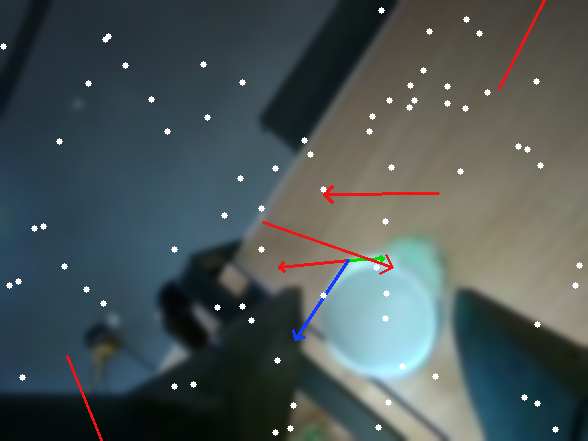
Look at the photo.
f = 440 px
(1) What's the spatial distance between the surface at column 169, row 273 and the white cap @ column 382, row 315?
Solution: 4.3 ft
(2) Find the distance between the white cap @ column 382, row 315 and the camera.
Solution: 0.3 ft
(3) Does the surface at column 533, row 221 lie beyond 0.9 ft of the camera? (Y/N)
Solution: N
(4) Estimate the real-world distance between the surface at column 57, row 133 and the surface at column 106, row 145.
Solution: 0.6 ft
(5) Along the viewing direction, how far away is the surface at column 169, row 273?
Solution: 4.4 ft
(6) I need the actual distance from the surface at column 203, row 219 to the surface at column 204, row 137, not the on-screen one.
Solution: 0.7 ft
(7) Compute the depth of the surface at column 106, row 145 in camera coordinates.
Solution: 4.5 ft
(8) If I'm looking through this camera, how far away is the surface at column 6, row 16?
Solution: 4.9 ft
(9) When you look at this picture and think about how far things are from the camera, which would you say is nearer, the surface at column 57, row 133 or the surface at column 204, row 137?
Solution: The surface at column 204, row 137
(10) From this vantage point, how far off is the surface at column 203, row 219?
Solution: 4.2 ft
